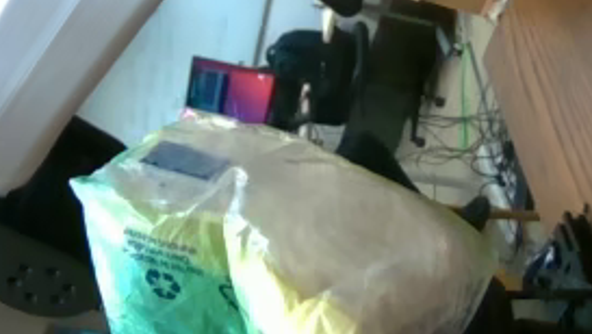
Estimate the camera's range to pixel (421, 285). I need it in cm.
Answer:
8.6 cm.
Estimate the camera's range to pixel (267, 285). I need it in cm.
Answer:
8.4 cm.
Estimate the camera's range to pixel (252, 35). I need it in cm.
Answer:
400.8 cm.
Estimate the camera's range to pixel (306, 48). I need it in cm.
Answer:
361.8 cm.
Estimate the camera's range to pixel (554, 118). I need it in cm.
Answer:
70.7 cm.
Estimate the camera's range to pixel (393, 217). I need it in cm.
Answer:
9.4 cm.
